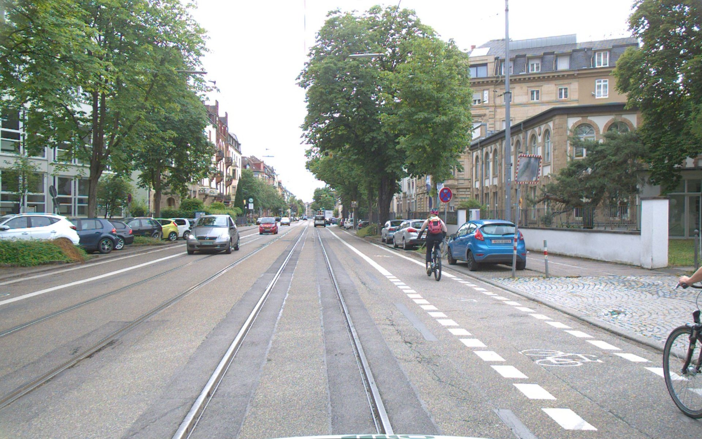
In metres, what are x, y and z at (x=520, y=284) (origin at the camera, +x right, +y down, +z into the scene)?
(3.90, 1.56, 14.06)

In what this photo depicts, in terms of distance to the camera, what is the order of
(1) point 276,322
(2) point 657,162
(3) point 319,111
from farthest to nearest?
(3) point 319,111
(2) point 657,162
(1) point 276,322

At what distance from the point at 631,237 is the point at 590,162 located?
14.3 metres

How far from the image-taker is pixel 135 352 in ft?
21.7

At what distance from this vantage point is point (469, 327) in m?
8.40

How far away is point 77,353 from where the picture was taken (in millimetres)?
6629

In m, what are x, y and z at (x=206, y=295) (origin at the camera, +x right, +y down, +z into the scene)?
(-2.89, 1.45, 11.35)

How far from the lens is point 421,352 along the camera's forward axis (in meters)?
6.87

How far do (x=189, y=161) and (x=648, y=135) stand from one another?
2961cm

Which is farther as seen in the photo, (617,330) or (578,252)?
(578,252)

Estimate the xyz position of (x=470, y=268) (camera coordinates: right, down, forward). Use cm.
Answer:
(340, 150, 1762)

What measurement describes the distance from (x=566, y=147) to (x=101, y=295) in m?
32.0

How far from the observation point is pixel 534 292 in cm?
1281

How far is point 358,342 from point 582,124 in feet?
111

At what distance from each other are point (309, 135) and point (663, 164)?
2882cm

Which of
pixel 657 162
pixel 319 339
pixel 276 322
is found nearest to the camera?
pixel 319 339

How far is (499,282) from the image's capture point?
14.5m

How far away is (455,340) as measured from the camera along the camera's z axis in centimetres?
760

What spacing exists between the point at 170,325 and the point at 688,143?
25.6 metres

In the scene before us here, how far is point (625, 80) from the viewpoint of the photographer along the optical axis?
97.4ft

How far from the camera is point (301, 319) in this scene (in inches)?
343

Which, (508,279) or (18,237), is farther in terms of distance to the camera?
(18,237)

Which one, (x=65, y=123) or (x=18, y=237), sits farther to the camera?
(x=65, y=123)
